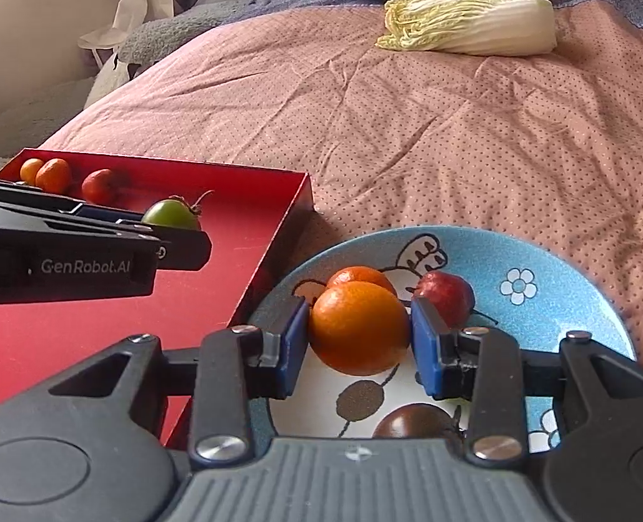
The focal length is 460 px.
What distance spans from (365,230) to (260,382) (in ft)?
0.749

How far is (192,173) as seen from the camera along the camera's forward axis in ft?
1.168

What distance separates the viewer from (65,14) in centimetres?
117.4

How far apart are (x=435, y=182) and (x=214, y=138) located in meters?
0.220

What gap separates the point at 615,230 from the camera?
10.44 inches

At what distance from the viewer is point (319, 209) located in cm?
34.0

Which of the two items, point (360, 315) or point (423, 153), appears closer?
point (360, 315)

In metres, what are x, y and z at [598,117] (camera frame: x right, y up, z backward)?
(0.239, 0.119, -0.339)

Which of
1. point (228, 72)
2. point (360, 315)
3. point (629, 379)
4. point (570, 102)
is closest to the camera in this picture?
point (629, 379)

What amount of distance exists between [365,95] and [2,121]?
1066mm

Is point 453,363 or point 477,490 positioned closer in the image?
point 477,490

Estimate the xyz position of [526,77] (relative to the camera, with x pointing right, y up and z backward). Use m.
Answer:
(0.206, 0.181, -0.411)

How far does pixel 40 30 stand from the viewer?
3.663 feet

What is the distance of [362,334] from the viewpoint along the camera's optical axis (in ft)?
0.438

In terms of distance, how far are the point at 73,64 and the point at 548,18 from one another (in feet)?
4.613

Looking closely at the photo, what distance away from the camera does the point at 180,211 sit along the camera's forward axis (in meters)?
0.214

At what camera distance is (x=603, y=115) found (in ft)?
1.128

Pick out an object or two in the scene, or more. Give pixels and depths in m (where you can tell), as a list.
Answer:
- red fruit [443,294]
- orange [359,328]: 0.134 m
- dark tomato [415,423]: 0.190 m
- blue bowl [567,301]: 0.239 m
